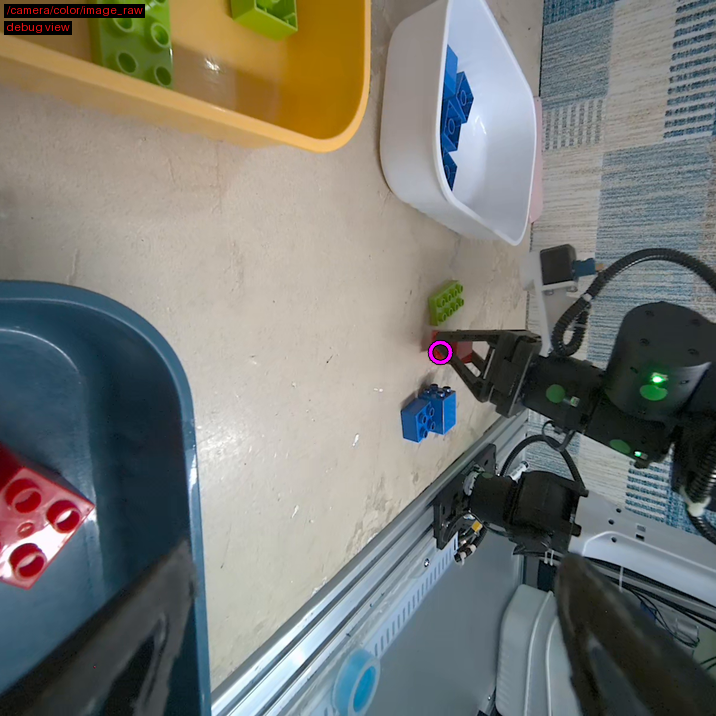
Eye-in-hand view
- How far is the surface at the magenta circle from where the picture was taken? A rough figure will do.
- 447 millimetres.
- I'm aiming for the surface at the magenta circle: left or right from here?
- Right.
